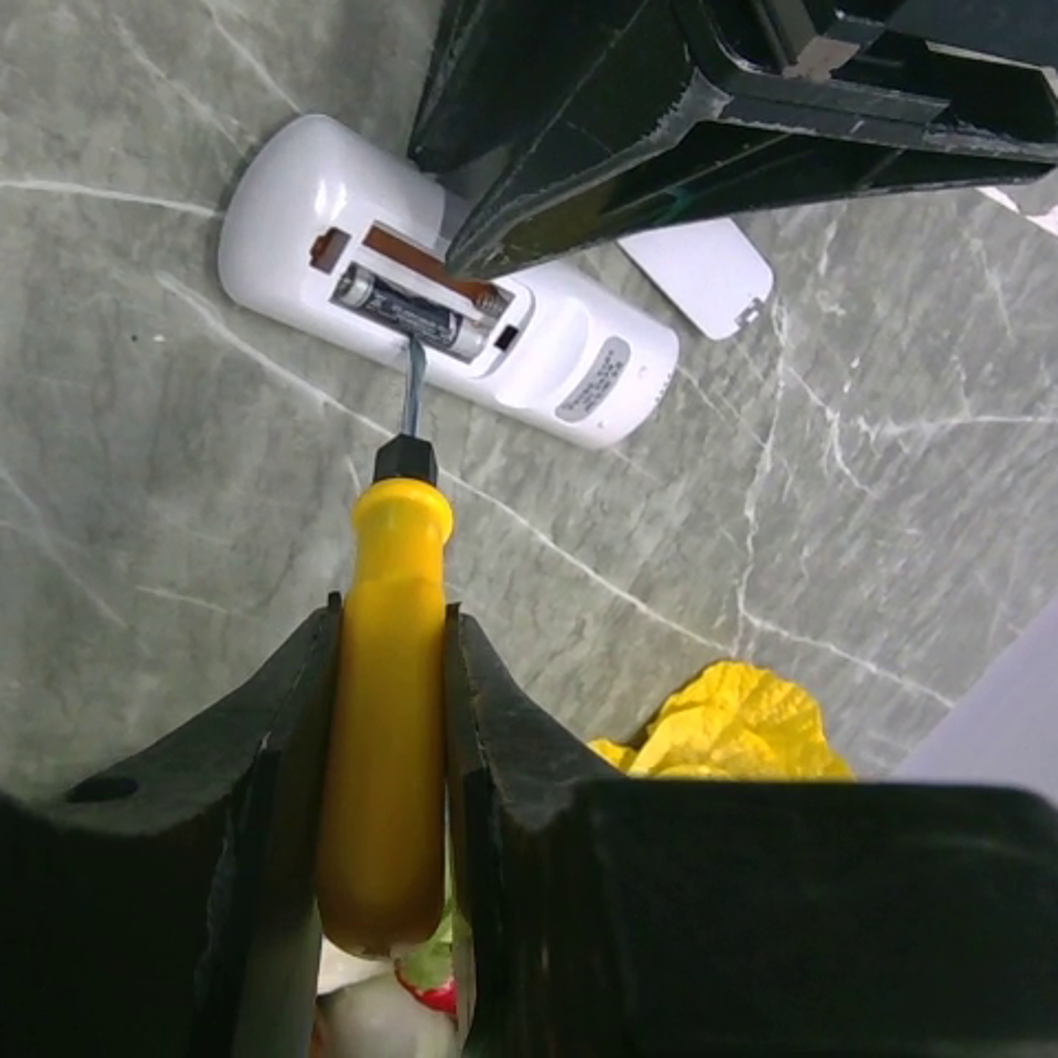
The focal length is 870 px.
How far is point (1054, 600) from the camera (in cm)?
56.6
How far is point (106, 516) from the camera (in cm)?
23.4
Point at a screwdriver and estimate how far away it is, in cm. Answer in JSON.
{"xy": [384, 787], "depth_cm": 11.3}
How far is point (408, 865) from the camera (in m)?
0.107
